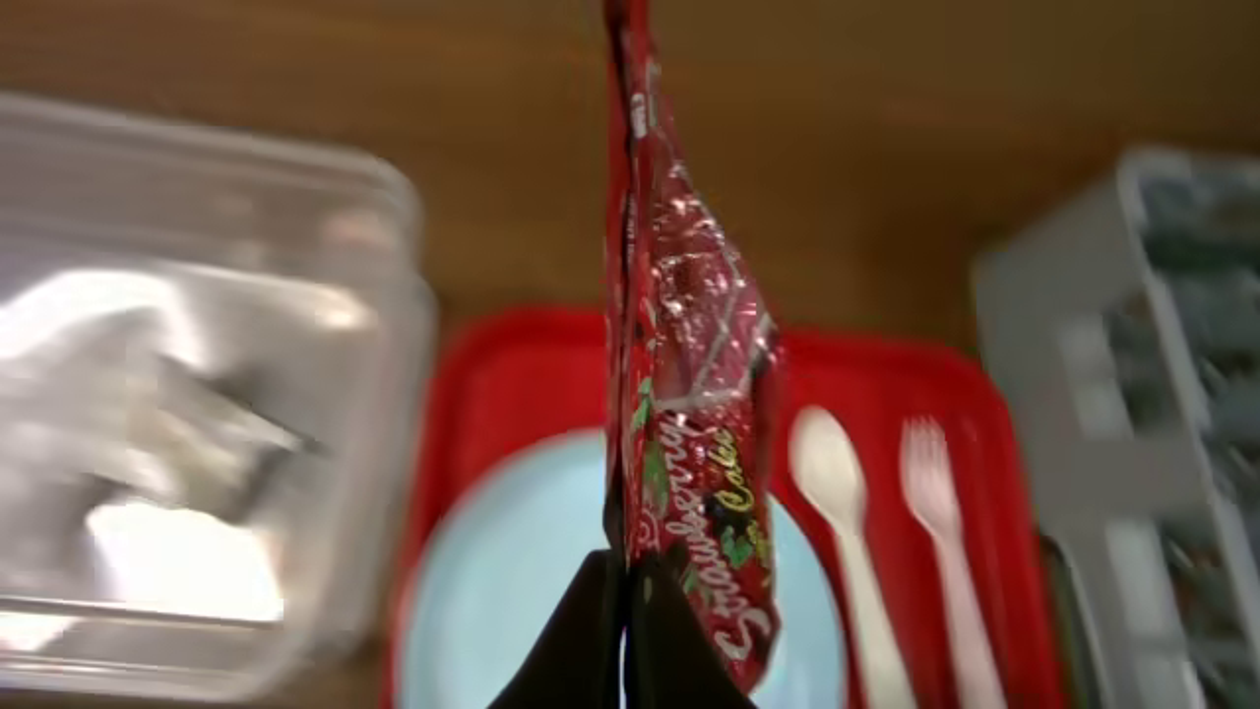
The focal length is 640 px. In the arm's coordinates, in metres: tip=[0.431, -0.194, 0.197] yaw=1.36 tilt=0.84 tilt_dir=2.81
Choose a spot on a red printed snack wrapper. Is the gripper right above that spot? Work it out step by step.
Red printed snack wrapper: at (690, 375)
Where the gripper would land: (569, 599)
Error right in the image: about 0.014 m
Error up in the image: about 0.037 m
Image right, in the arm's axes = (cos(yaw), sin(yaw)) = (cos(1.36), sin(1.36)) = (0.209, 0.978)
Image up, in the arm's axes = (-sin(yaw), cos(yaw)) = (-0.978, 0.209)
Move = error right * image right + error up * image up = 0.014 * (0.209, 0.978) + 0.037 * (-0.978, 0.209) = (-0.033, 0.021) m
Goal = tip + move = (0.431, -0.194) + (-0.033, 0.021) = (0.398, -0.173) m
Length of the move = sqrt((-0.033)^2 + 0.021^2) = 0.039 m
Lined up (within 0.02 m)? 0.039 >= 0.02, so no
